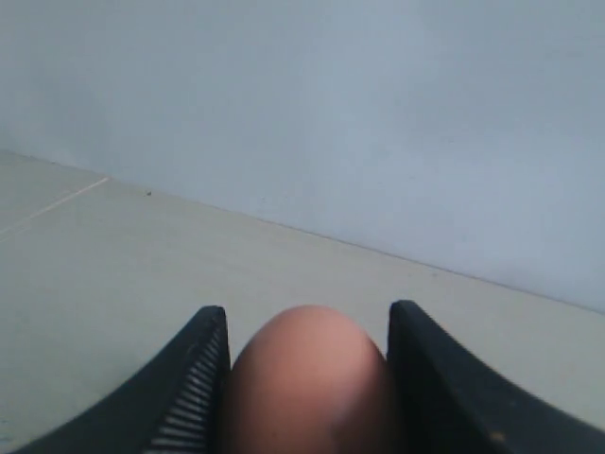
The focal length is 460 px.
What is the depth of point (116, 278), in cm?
54.4
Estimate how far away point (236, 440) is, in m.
0.09
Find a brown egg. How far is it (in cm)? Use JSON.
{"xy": [309, 390], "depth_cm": 9.4}
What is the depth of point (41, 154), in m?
0.88
